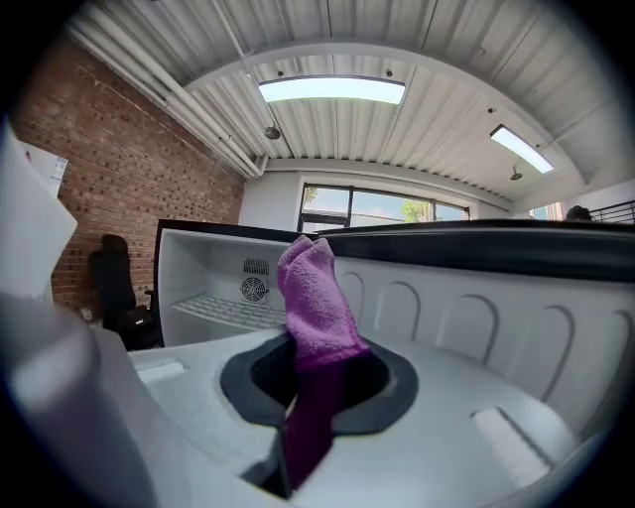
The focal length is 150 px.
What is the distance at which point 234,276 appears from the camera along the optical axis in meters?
0.452

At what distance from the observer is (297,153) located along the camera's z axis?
222.3cm

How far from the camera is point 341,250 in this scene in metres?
0.173

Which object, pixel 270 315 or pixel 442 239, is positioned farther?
pixel 270 315

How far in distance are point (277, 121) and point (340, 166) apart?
119.2 centimetres

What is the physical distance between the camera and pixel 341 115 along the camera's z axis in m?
1.381

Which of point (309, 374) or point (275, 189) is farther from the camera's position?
point (275, 189)

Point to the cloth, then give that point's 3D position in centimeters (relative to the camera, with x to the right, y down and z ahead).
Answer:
(315, 297), at (-0.5, 2.7, 8.9)

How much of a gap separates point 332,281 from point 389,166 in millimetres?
2797

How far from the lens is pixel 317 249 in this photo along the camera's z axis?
0.359 feet

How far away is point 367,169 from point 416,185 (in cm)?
92.1

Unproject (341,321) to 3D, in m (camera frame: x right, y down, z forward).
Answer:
(0.010, 0.038, 0.079)

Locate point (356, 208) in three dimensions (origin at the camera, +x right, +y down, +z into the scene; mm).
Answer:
(613, -803, 2628)

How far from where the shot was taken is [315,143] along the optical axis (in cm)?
194.8

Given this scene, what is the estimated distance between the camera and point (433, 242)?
94 mm

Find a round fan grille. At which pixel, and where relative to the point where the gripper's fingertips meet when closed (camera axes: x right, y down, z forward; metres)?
[253, 289], offset (-0.214, 0.062, 0.341)

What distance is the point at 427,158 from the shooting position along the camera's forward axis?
70.18 inches

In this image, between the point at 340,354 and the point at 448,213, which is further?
the point at 448,213

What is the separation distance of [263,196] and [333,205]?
1.296m
